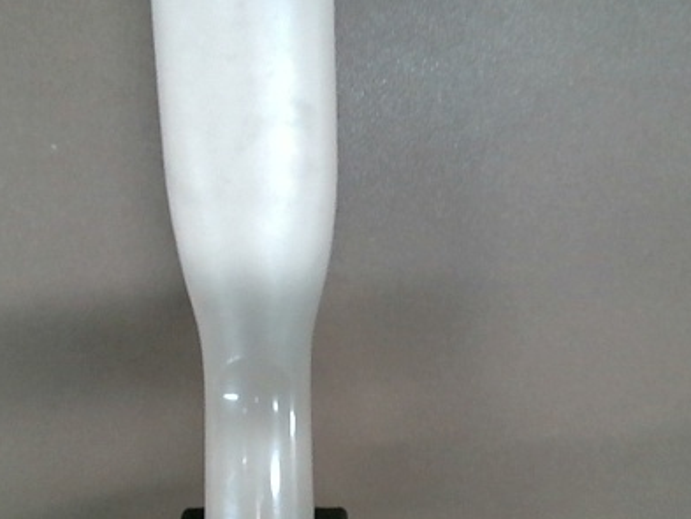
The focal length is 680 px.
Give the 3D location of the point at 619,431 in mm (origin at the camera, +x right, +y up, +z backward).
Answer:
(80, -51, -200)

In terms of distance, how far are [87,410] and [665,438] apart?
171mm

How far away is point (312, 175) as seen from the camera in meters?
0.15

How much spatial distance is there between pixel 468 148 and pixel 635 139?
4.6cm

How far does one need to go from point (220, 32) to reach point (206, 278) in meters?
0.05

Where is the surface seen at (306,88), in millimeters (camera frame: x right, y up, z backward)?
(-8, 36, -144)

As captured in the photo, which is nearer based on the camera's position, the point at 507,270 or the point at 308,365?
the point at 308,365

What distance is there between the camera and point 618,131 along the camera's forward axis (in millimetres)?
191

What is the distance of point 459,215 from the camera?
0.632ft

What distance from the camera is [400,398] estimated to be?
19.8 cm

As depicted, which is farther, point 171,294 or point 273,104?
point 171,294

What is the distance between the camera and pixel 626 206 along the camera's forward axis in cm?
19.3

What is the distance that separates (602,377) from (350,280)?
0.08m

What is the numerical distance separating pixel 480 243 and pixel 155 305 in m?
0.09

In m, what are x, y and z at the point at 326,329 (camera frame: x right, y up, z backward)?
(-0.006, -0.020, -0.195)

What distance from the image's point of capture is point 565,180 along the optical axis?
0.631 ft

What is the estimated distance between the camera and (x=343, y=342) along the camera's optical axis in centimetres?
19.5

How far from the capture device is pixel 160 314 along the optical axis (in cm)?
19.4

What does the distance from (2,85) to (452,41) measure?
0.12m

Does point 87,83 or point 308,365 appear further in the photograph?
point 87,83

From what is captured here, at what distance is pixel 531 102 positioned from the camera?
190mm
